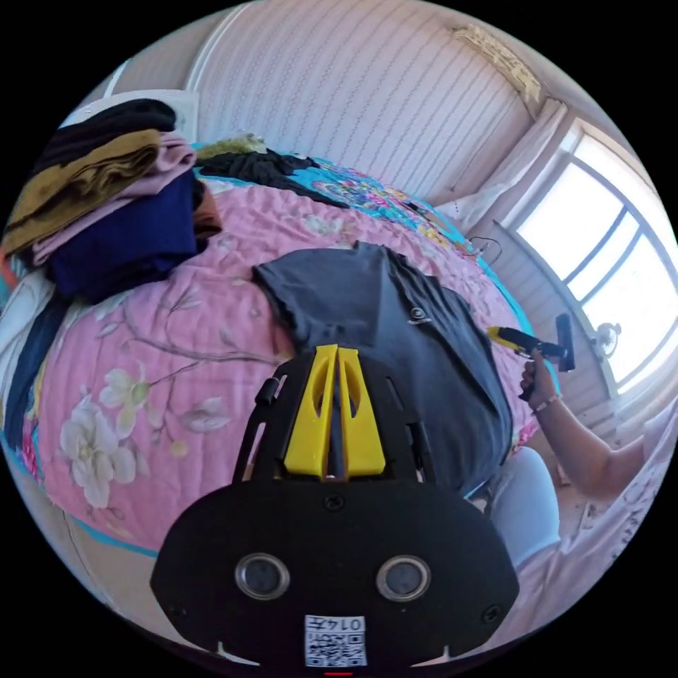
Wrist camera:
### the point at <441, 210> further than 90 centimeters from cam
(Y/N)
Y.

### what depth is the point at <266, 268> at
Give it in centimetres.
About 37.4 centimeters.

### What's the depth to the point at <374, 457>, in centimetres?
About 6.3 centimeters.

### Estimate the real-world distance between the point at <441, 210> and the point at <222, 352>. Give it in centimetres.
About 274.8 centimeters.

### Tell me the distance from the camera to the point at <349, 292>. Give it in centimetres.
About 44.2 centimeters.

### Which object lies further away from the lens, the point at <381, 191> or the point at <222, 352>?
The point at <381, 191>.

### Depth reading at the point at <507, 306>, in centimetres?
About 108.7 centimeters.

